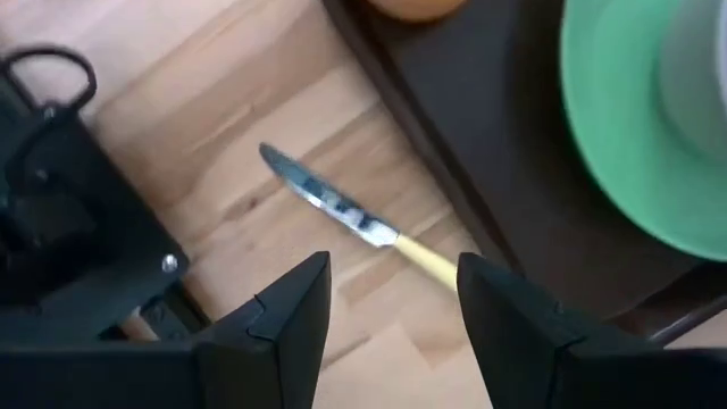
Q: If this image were a map with north pointing down, which of the yellow handle located at (x=435, y=265) or the knife located at (x=314, y=189) would lie further north?
A: the yellow handle
Q: Suppose the yellow handle located at (x=435, y=265) stays put and the knife located at (x=314, y=189) gets nudged away from it. Seen from the camera, does the knife located at (x=314, y=189) slide right or left?
A: left
Q: If y counts upward from the bottom of the image, does max(y of the yellow handle located at (x=435, y=265), y of the knife located at (x=314, y=189)) equal the y of the yellow handle located at (x=435, y=265)?
A: no
Q: For someone standing behind the camera and facing the same way, is the yellow handle located at (x=435, y=265) to their left or right of the knife located at (x=314, y=189)?
A: right
